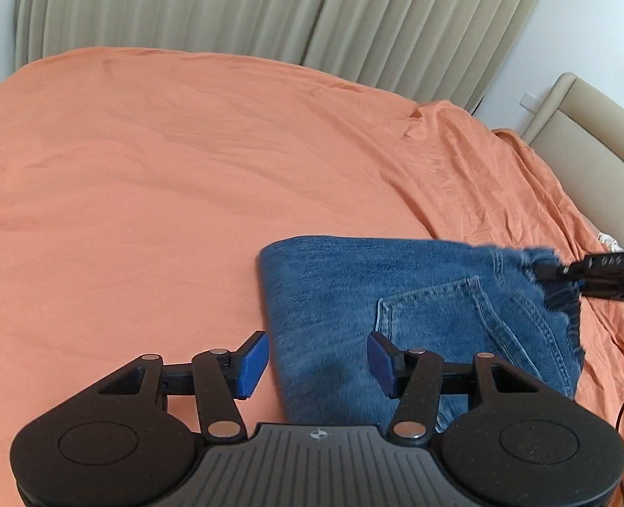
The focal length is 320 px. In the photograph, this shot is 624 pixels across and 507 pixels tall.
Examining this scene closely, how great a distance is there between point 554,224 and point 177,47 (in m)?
1.351

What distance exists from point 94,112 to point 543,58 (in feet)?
6.446

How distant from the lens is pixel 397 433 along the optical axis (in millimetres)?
58

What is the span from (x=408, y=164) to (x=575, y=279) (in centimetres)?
33.3

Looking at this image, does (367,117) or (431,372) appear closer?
(431,372)

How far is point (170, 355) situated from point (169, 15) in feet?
4.100

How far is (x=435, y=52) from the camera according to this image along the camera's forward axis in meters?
1.267

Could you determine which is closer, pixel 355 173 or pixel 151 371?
pixel 151 371

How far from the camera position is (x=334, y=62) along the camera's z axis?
1.228m

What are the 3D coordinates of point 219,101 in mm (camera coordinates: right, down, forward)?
(-152, -249, 463)

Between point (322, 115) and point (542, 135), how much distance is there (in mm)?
1271

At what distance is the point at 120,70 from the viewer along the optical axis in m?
0.463

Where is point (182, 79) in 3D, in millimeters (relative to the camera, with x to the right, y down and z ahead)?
(-248, -333, 502)

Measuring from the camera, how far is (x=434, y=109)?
2.400 ft

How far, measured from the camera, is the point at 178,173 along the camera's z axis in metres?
0.312

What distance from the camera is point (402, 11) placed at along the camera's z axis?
1.068 m

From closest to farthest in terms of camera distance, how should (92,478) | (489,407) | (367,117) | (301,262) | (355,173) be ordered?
(92,478) < (489,407) < (301,262) < (355,173) < (367,117)

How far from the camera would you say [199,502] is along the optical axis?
0.038m

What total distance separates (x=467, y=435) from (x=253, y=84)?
2.132 ft

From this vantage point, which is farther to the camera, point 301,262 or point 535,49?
point 535,49

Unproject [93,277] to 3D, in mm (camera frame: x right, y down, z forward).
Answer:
(-163, 17, 195)

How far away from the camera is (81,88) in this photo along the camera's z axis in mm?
376

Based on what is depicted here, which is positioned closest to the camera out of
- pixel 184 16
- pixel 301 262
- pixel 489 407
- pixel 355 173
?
pixel 489 407
